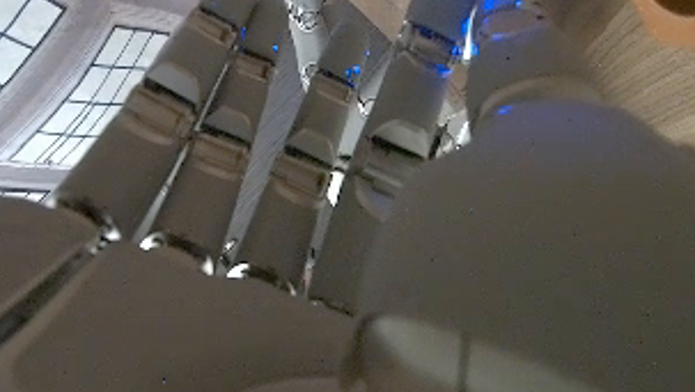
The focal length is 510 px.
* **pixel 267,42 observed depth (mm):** 140
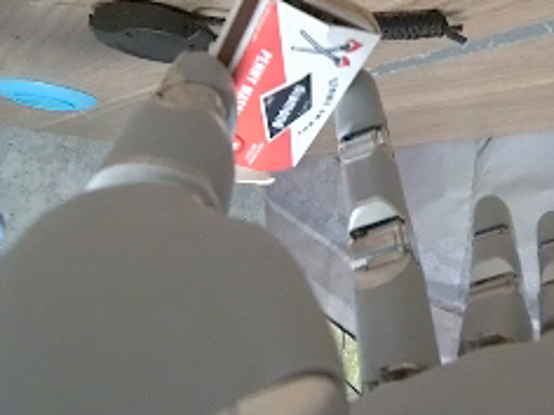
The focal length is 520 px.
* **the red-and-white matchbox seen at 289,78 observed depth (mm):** 140
